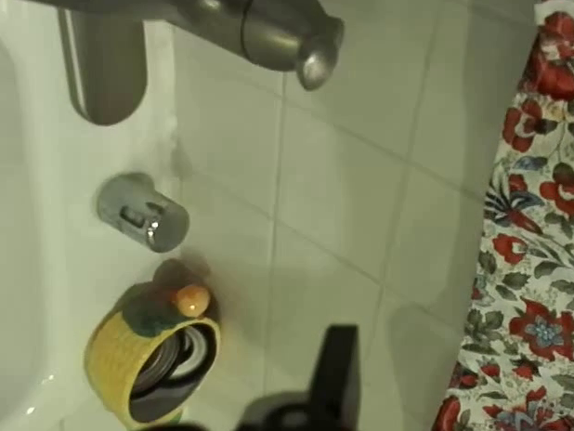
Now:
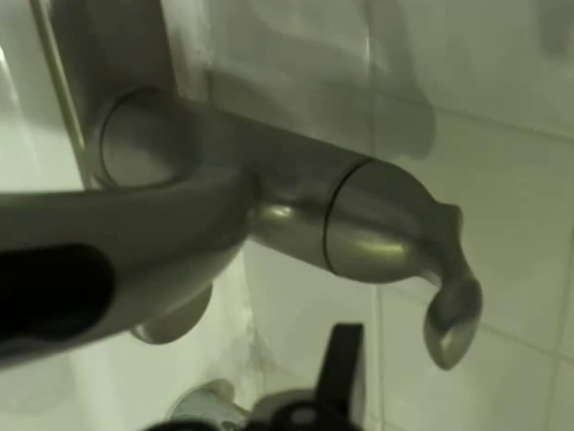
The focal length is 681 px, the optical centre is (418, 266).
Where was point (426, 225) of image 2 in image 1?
[316, 28]
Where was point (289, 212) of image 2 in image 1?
[218, 5]
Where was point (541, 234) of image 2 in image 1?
[404, 62]
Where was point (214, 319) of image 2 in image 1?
[144, 118]
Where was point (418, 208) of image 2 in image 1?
[311, 16]
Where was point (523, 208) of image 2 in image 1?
[394, 40]
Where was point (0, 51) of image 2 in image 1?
out of view
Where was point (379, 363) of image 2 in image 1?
[277, 169]
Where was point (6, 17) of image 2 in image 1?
out of view
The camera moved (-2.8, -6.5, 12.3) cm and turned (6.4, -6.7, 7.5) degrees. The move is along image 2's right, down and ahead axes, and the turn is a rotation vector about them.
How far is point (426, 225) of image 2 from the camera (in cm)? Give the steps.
Match in image 1: (316, 28)
Lens distortion: small
Corrected for the turn = (316, 28) rotated by (-6.4, 6.7, -7.5) degrees = (374, 122)
Parallax in y = 122 − 225 = -103 px
Pixels from centre = 122 − 266 = -144 px
Depth = (focal length × move down − pixels from centre × move ahead) ÷ parallax = (681 × (-6.5) − (-144) × 12.3) ÷ (-103) = (-4426.5 − (-1771.2)) ÷ (-103) = -2655.3 ÷ (-103) = 25.8 cm
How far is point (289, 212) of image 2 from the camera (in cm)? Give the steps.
Match in image 1: (218, 5)
Lens distortion: small
Corrected for the turn = (218, 5) rotated by (-6.4, 6.7, -7.5) degrees = (282, 116)
Parallax in y = 116 − 212 = -96 px
Pixels from centre = 116 − 266 = -150 px
Depth = (focal length × move down − pixels from centre × move ahead) ÷ parallax = (681 × (-6.5) − (-150) × 12.3) ÷ (-96) = (-4426.5 − (-1845)) ÷ (-96) = -2581.5 ÷ (-96) = 26.9 cm
